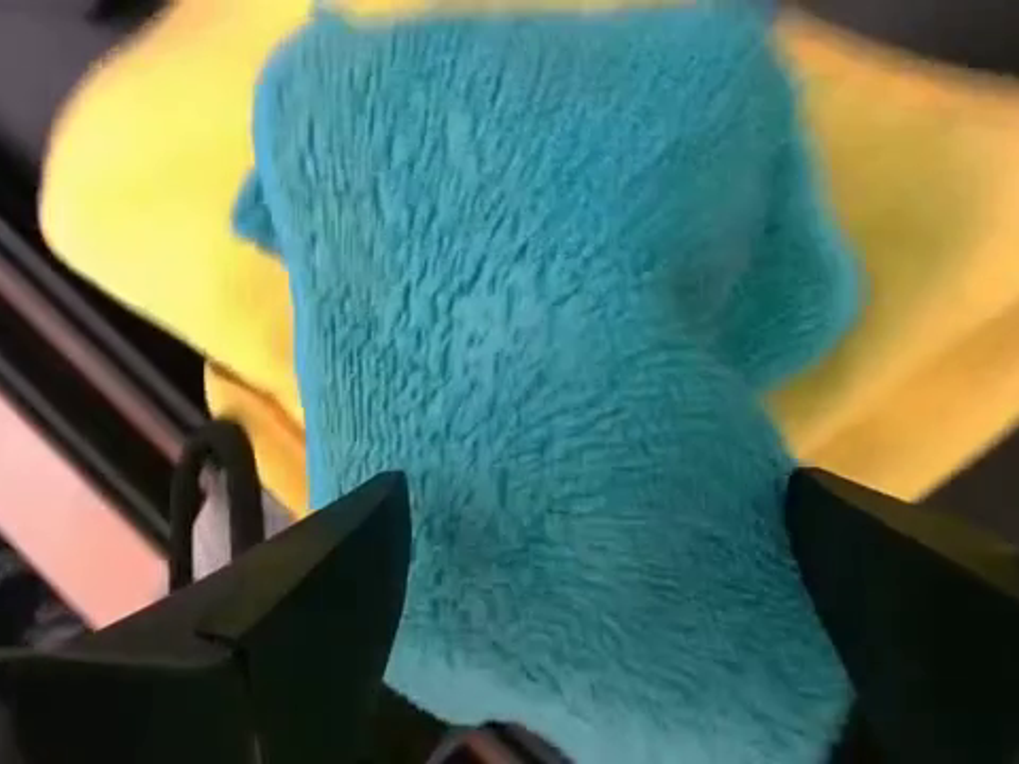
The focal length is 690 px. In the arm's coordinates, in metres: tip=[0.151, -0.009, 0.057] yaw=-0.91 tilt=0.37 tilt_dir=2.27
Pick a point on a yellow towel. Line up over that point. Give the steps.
Yellow towel: pixel (952, 298)
Going straight down, the gripper lands at: (595, 508)
Gap right in the image ≈ 0.055 m
Gap up in the image ≈ 0.025 m
Image right, in the arm's axes = (cos(yaw), sin(yaw)) = (cos(-0.91), sin(-0.91)) = (0.614, -0.790)
Image up, in the arm's axes = (-sin(yaw), cos(yaw)) = (0.790, 0.614)
Move = gap right × image right + gap up × image up = 0.055 × (0.614, -0.790) + 0.025 × (0.790, 0.614) = (0.054, -0.028) m
New position = tip + move = (0.151, -0.009) + (0.054, -0.028) = (0.205, -0.037) m
Length of the move = √(0.054² + (-0.028)²) = 0.061 m
Lined up to begin with (within 0.02 m)? 0.061 ≥ 0.02, so no
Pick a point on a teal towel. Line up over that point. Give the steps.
Teal towel: pixel (548, 363)
Going straight down, the gripper lands at: (595, 508)
Gap right in the image ≈ -0.010 m
Gap up in the image ≈ 0.021 m
Image right, in the arm's axes = (cos(yaw), sin(yaw)) = (cos(-0.91), sin(-0.91)) = (0.614, -0.790)
Image up, in the arm's axes = (-sin(yaw), cos(yaw)) = (0.790, 0.614)
Move = gap right × image right + gap up × image up = -0.010 × (0.614, -0.790) + 0.021 × (0.790, 0.614) = (0.010, 0.021) m
New position = tip + move = (0.151, -0.009) + (0.010, 0.021) = (0.161, 0.012) m
Length of the move = √(0.010² + 0.021²) = 0.023 m
Lined up to begin with (within 0.02 m)? 0.023 ≥ 0.02, so no
